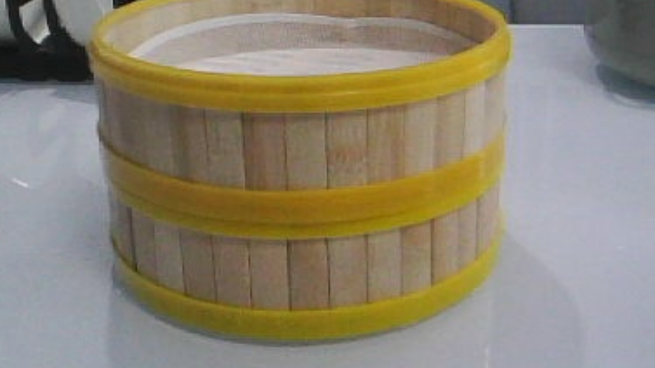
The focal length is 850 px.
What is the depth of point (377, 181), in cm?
37.8
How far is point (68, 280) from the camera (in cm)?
46.1
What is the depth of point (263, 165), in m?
0.369
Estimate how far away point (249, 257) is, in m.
0.387
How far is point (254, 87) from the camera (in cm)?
35.8
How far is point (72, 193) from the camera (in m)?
0.560
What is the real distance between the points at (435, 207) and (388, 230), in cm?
2.6
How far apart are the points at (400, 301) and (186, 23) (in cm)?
23.2
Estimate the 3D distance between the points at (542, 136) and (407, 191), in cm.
29.2
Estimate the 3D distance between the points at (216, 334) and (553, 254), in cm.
19.5
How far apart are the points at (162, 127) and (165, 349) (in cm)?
10.6
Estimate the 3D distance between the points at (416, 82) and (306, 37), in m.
0.204
